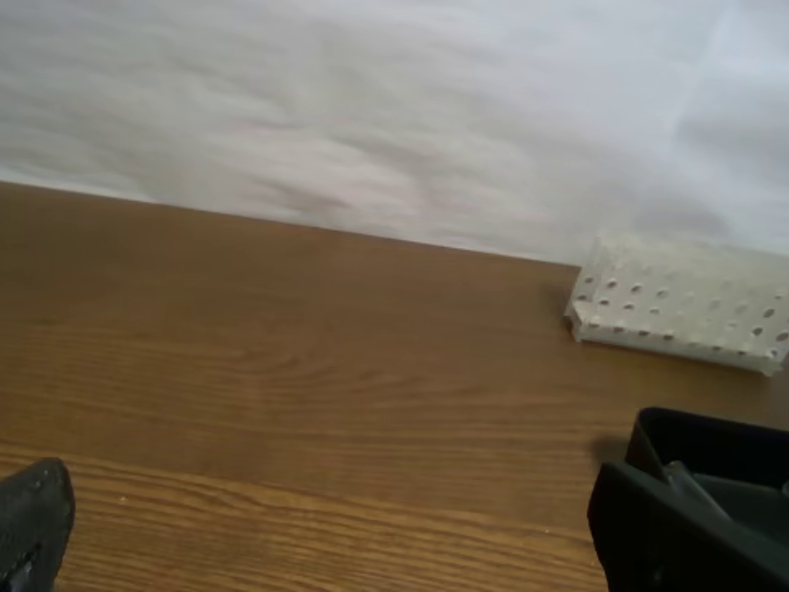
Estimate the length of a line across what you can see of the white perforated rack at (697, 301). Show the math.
Real size ~ 9.9 cm
Opposite edges: (689, 356), (709, 246)
Size in the image = sqrt((709 - 689)**2 + (356 - 246)**2) = 112 px
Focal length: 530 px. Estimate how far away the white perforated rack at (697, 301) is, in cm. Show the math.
Distance = focal length * real size / size in the image = 530 * 9.9 / 112 = 46.8 cm
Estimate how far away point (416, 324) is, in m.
0.478
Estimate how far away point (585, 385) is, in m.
0.429
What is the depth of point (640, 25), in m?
0.509
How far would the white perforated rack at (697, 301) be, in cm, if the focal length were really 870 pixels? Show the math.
Distance = focal length * real size / size in the image = 870 * 9.9 / 112 = 76.9 cm
